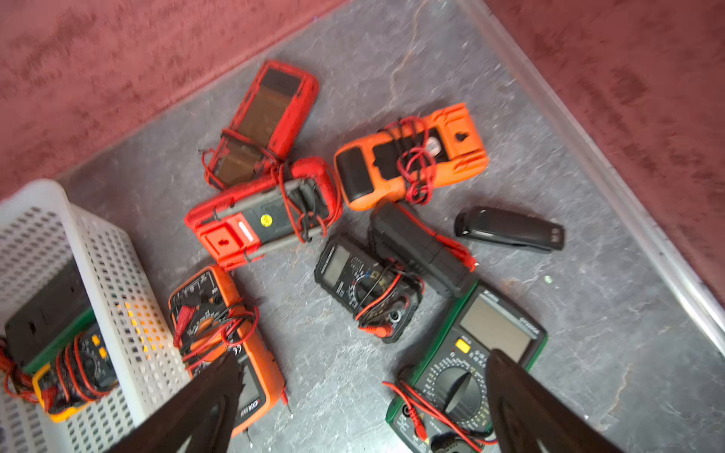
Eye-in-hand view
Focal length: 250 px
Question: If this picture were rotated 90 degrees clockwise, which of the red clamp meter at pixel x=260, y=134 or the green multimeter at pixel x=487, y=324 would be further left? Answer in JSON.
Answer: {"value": "the green multimeter"}

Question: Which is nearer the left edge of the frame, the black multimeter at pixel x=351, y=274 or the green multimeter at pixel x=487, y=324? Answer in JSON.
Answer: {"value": "the black multimeter"}

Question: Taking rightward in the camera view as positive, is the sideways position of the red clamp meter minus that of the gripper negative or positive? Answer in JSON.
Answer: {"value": "negative"}

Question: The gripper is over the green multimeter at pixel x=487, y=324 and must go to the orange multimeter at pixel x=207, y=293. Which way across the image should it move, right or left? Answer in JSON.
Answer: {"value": "left"}

